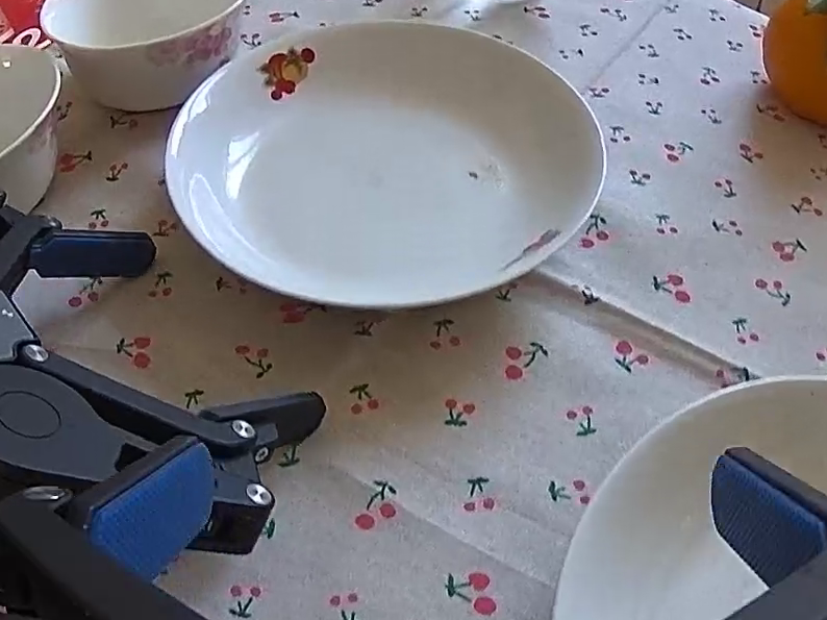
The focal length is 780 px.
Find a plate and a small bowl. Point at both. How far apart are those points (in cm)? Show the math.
Plate: at (373, 164), depth ≈ 34.3 cm
Small bowl: at (118, 14), depth ≈ 37.3 cm
Gap in the image plane ≈ 17.2 cm
Depth gap = 37.3 - 34.3 = 3.0 cm
Total distance = √(gap in the image plane² + depth gap²) = √(17.2² + 3.0²) = 17.5 cm
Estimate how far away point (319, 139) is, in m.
0.35
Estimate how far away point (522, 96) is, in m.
0.35
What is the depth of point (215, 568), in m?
0.22
